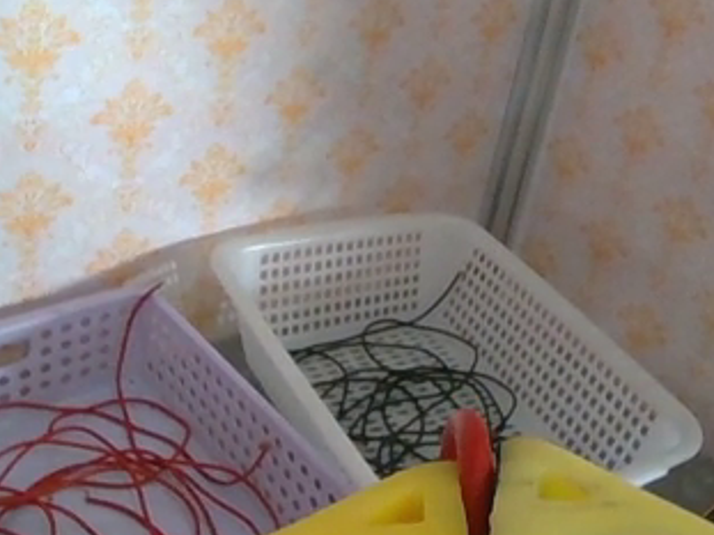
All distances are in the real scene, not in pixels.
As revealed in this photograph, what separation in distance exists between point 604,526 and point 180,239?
711 mm

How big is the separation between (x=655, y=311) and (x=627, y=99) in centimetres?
21.1

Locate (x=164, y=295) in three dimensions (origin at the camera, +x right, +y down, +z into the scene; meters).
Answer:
(-0.156, 0.021, 0.781)

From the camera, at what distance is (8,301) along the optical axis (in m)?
0.700

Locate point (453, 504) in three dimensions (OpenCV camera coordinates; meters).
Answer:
(0.009, 0.020, 0.081)

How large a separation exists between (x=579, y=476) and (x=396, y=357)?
746mm

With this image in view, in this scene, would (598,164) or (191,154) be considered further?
(598,164)

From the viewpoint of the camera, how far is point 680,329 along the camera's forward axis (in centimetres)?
85.4

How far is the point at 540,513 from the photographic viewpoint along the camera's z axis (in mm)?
77

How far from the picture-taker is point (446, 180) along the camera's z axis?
0.930m

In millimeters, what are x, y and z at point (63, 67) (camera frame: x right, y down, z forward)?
(-195, -135, 625)

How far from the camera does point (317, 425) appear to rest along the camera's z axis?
604 millimetres

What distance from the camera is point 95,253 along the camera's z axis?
0.722 meters

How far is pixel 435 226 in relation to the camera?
2.821 ft

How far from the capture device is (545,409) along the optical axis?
769mm

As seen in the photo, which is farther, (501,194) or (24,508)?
(501,194)

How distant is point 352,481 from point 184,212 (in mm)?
284

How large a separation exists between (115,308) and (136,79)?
0.180m

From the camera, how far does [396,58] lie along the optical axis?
31.39 inches

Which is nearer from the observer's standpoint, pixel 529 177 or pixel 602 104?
pixel 602 104

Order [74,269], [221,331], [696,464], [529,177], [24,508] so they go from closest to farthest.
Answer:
[24,508]
[74,269]
[696,464]
[221,331]
[529,177]

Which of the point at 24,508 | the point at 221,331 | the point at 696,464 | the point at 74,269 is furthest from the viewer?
the point at 221,331

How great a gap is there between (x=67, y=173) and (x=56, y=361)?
0.144 metres
